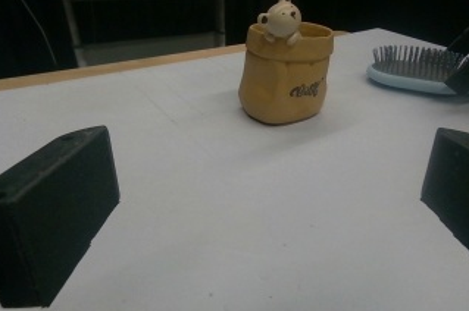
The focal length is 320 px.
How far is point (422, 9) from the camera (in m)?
1.251
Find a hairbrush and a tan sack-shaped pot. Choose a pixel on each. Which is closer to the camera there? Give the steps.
Hairbrush: at (419, 71), depth ≈ 39.2 cm
Tan sack-shaped pot: at (284, 74), depth ≈ 26.6 cm
Compare the depths: 26.6 < 39.2
Answer: tan sack-shaped pot
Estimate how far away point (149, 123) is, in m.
0.287
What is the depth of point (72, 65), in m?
1.479
